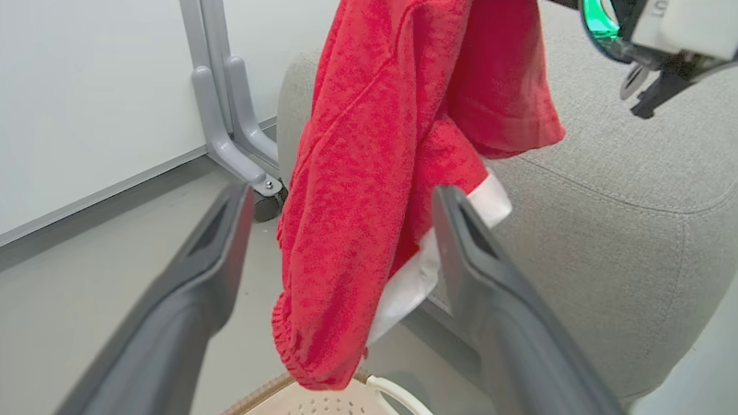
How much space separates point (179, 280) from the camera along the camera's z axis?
7.6 centimetres

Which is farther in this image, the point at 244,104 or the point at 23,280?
the point at 244,104

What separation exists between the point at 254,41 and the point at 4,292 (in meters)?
0.61

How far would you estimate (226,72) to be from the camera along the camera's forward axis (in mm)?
817

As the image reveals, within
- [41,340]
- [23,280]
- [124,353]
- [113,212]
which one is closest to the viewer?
[124,353]

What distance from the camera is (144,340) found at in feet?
0.22

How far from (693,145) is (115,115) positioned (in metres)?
0.77

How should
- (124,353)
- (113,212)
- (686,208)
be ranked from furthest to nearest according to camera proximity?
(113,212) > (686,208) > (124,353)

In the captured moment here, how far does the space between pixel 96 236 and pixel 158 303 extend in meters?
0.84

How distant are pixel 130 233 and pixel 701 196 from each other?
0.81 metres

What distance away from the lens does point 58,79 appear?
0.62 metres

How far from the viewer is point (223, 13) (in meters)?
0.77

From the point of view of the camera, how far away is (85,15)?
1.986 feet

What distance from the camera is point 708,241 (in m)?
0.39

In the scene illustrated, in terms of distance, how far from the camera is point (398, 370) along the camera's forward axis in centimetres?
62.2

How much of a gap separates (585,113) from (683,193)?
10.8 cm

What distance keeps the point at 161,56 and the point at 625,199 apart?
698mm

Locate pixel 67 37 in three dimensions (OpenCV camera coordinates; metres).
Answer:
(-0.438, -0.248, 0.601)

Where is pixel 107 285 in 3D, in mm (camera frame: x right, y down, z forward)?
(-418, 126, 695)

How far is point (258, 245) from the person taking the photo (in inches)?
30.05

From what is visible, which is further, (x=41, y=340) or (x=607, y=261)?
(x=41, y=340)

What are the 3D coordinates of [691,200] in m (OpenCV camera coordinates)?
(0.263, -0.007, 0.386)

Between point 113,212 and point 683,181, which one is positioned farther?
point 113,212
